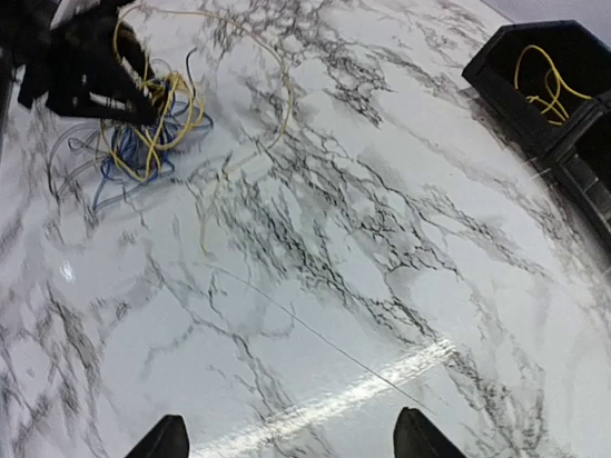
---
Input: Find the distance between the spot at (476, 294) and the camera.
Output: Around 0.253 m.
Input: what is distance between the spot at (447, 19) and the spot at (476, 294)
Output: Around 0.389 m.
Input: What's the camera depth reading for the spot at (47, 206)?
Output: Around 0.305 m.
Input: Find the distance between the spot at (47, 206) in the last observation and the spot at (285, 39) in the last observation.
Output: Around 0.319 m.
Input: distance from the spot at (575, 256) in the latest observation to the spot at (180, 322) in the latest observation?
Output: Around 0.314 m.
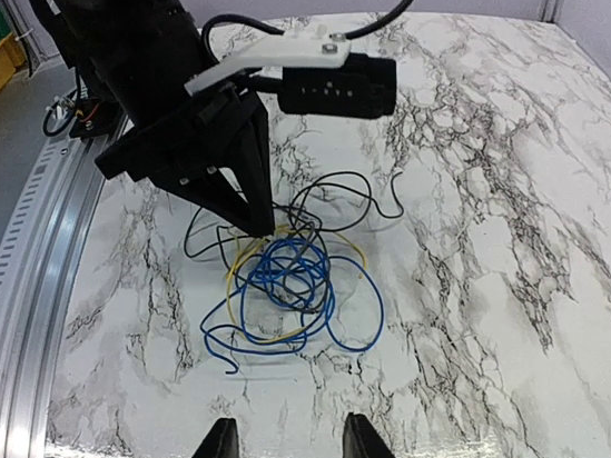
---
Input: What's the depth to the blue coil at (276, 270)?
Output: Around 0.292 m.
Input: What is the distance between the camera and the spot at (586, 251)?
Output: Around 0.281 m.
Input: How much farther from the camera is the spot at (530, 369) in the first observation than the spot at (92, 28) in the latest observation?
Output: 0.076 m.
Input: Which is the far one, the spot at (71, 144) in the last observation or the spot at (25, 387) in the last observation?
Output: The spot at (71, 144) in the last observation.
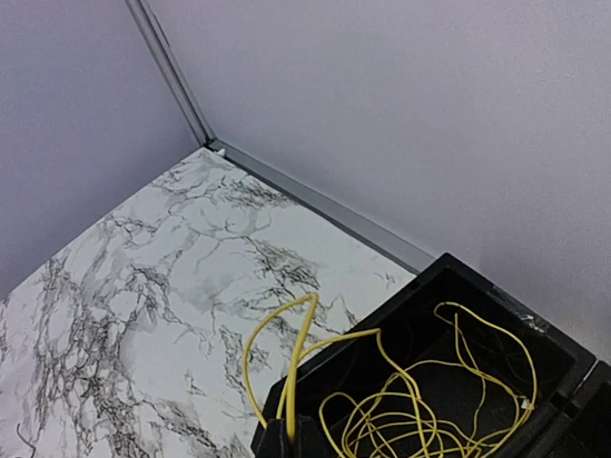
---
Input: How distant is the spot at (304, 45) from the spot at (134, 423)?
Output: Around 0.372 m.
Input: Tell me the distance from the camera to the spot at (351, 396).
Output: Around 0.241 m.
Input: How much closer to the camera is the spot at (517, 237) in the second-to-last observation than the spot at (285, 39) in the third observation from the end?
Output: 0.122 m.
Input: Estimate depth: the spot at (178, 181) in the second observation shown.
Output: Around 0.190 m.
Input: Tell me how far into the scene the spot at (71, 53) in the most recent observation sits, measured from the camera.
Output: Around 0.534 m.
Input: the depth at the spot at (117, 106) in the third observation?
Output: Around 0.623 m.
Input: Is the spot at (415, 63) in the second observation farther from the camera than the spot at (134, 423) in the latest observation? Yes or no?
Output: Yes.
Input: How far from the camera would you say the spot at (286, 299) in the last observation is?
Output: Around 0.357 m.
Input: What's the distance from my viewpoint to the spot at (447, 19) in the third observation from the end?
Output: Around 0.446 m.
